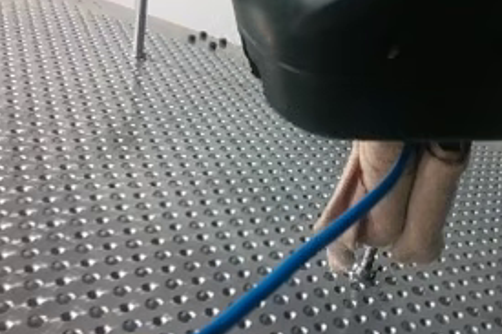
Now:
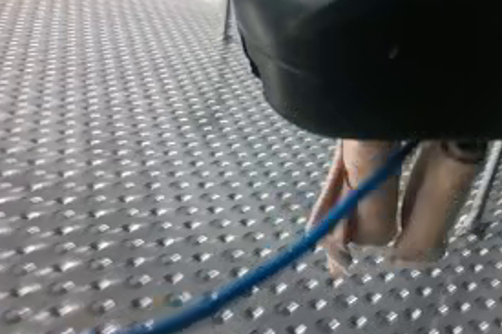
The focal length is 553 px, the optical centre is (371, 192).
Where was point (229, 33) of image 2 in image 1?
[145, 45]
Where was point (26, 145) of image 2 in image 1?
out of view
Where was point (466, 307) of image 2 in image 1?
out of view
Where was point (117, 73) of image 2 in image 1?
[25, 103]
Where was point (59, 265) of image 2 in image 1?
out of view
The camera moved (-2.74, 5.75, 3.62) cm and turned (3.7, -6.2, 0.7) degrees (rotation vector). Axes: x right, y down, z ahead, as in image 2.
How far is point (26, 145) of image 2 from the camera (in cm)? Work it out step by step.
Match in image 1: out of view, so can't triangulate
Depth by eye ≈ 32.0 cm
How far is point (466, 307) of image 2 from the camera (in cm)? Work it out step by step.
Match in image 1: out of view, so can't triangulate
Depth by eye ≈ 27.3 cm
